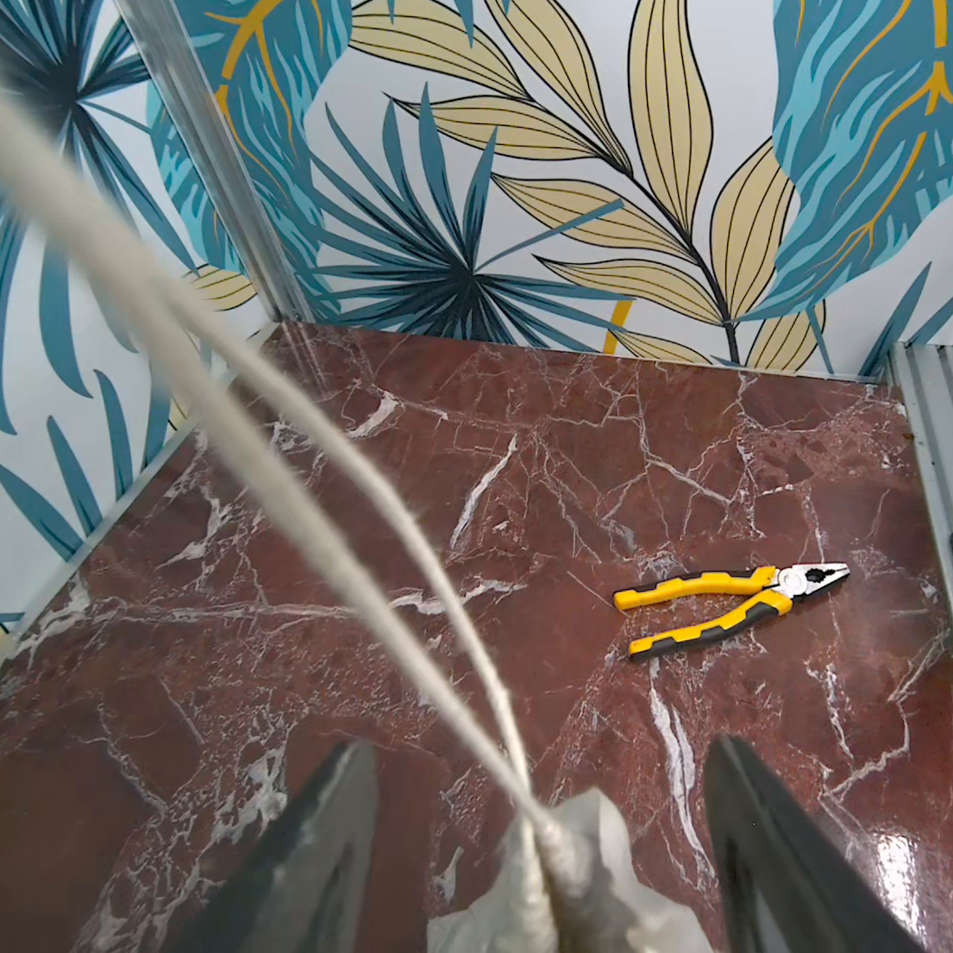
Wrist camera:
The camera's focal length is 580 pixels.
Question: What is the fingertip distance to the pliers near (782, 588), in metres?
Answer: Approximately 0.385 meters.

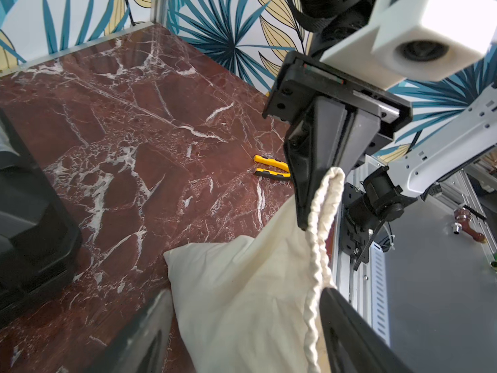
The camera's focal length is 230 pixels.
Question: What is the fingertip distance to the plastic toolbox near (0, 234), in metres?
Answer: Approximately 0.179 meters.

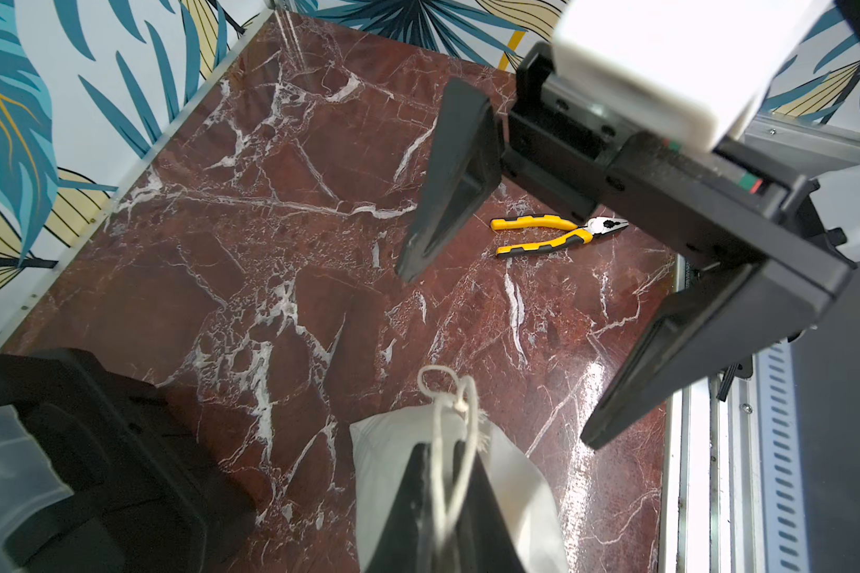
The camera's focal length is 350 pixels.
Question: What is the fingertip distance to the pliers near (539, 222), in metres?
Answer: Approximately 0.391 meters.

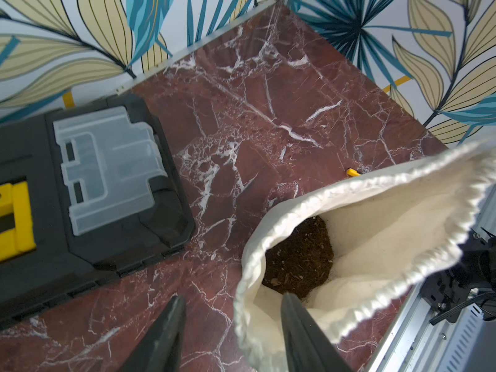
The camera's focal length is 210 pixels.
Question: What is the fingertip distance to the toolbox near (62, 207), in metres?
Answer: Approximately 0.217 meters.

